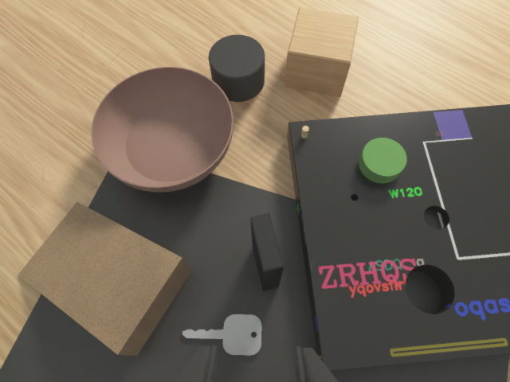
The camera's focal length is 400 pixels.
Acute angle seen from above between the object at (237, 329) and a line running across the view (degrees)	1 degree
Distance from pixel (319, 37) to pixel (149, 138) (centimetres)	15.9 cm
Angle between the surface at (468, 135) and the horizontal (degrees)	0 degrees
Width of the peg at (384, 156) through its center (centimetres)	3.1 cm
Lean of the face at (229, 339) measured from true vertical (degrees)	90 degrees
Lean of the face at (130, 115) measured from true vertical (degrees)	51 degrees
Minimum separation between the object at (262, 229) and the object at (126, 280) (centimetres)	4.7 cm
